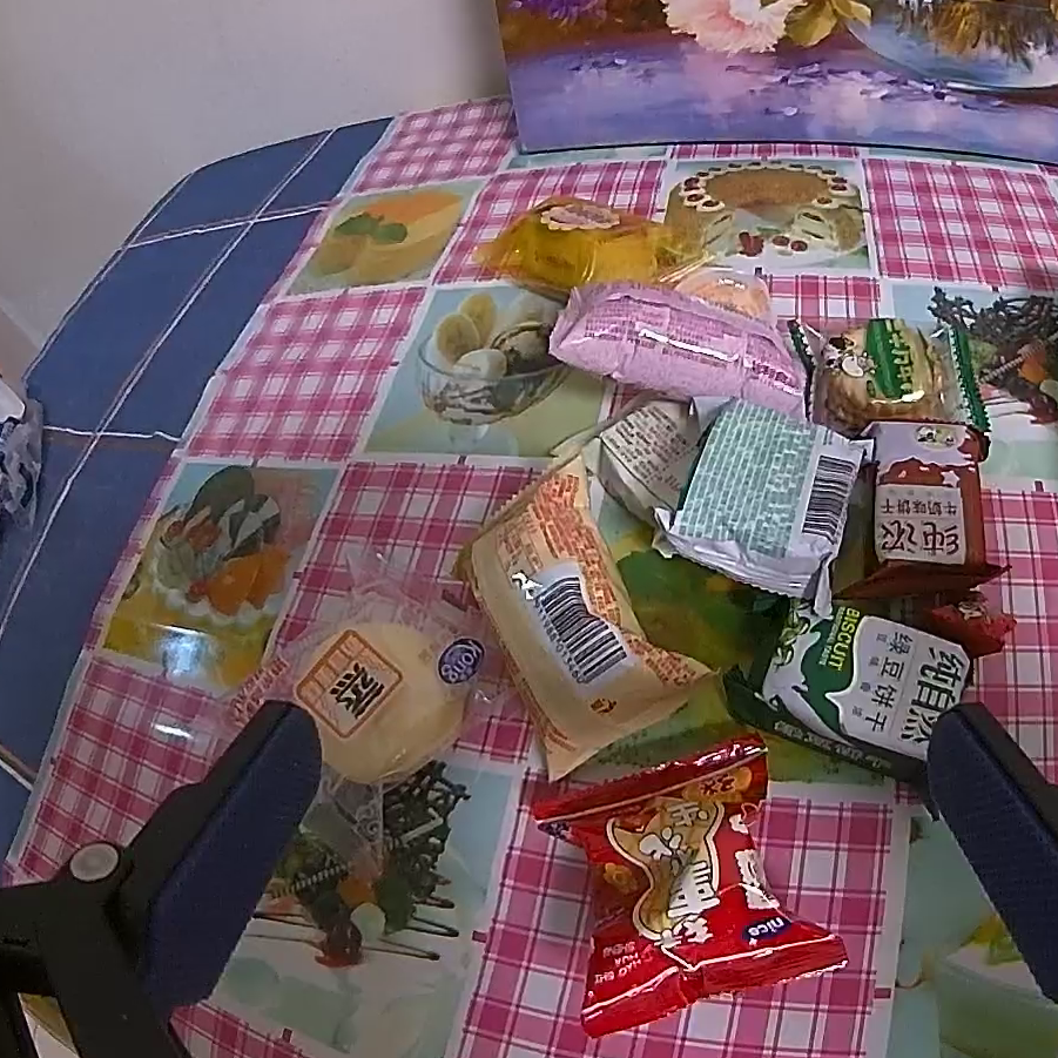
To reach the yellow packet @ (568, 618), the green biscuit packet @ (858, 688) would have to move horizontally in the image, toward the left.
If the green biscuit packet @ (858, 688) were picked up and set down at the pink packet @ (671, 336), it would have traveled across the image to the left.
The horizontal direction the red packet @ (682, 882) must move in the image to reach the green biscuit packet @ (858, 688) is right.
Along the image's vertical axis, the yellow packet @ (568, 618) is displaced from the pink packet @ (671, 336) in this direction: down.
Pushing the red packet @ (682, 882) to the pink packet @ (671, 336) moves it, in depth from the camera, farther
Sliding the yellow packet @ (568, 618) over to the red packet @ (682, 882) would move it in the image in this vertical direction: down.
